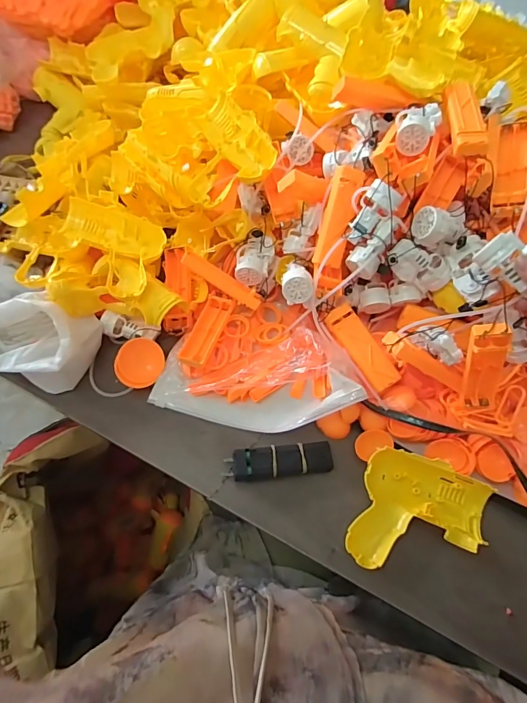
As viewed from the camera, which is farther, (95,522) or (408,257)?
(95,522)

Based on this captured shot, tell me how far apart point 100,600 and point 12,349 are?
689 mm

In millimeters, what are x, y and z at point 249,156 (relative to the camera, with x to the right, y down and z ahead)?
(-18, -252, 529)

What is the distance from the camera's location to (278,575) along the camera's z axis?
1.651 ft

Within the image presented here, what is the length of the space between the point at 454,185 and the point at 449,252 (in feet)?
0.260

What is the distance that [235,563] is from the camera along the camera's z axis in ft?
1.632

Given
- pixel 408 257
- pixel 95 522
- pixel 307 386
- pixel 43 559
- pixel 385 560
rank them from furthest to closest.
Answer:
pixel 95 522 > pixel 43 559 > pixel 307 386 > pixel 408 257 > pixel 385 560

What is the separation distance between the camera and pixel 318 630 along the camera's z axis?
0.270 metres

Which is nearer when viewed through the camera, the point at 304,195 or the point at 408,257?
the point at 408,257

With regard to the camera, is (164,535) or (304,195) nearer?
(304,195)

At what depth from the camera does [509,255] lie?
0.385m

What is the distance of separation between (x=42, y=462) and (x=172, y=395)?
0.934 ft

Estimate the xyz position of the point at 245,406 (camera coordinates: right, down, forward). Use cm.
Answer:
(-2.2, 6.6, 49.4)

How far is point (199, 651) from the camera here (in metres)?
0.220

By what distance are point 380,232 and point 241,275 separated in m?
0.174

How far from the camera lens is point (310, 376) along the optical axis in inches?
19.91

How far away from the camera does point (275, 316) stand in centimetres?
55.8

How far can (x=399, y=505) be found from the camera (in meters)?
0.429

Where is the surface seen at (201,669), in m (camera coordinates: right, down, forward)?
(-0.033, 0.168, 0.216)

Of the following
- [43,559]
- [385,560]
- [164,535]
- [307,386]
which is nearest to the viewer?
[385,560]

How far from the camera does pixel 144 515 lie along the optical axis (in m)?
0.969

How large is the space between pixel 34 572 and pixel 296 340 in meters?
0.480

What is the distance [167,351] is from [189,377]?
0.156 feet
